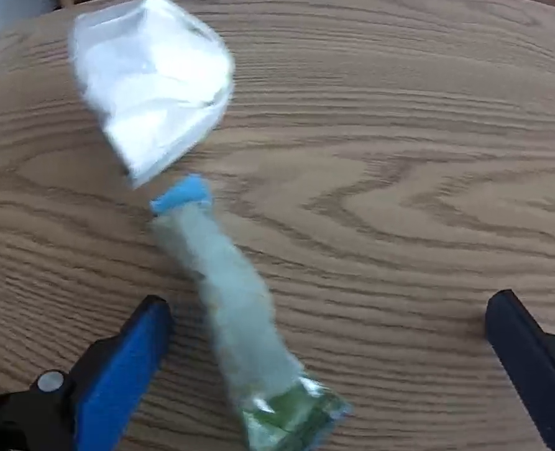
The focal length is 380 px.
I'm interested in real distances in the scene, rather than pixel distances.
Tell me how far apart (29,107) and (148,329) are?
7.22 inches

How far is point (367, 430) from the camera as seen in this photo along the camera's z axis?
0.311 ft

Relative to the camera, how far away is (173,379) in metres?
0.109

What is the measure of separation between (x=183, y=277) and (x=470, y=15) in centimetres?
22.9

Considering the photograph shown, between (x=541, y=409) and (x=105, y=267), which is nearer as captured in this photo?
(x=541, y=409)

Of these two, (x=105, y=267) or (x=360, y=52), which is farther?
(x=360, y=52)

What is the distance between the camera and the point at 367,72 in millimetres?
171

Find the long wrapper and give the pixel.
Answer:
(243,315)

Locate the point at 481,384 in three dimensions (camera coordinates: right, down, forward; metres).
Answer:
(0.059, 0.050, 0.095)

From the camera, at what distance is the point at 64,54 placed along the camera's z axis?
0.735 ft

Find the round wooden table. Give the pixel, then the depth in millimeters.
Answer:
(452, 173), 136 millimeters

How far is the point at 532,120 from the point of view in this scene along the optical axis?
14.5 cm

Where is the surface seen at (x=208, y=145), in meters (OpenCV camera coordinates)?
(-0.029, -0.033, 0.156)

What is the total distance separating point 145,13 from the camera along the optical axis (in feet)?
0.366

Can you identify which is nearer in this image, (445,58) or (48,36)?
(445,58)

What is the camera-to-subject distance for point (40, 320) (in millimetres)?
123

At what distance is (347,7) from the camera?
0.680ft

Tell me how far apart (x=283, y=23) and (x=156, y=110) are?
0.124 metres

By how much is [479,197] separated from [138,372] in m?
0.129

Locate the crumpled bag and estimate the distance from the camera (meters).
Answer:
(150,91), 0.115 meters
